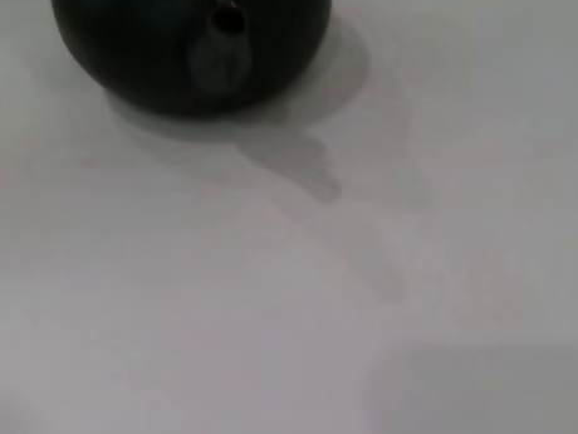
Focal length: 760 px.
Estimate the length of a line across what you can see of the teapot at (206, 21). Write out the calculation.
Actual size ≈ 12.4 cm
Edges: (55, 21), (328, 21)
Size in the image = 328 - 55 = 273 px
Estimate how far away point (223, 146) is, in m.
0.363
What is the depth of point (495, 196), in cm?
33.5
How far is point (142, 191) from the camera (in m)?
0.343
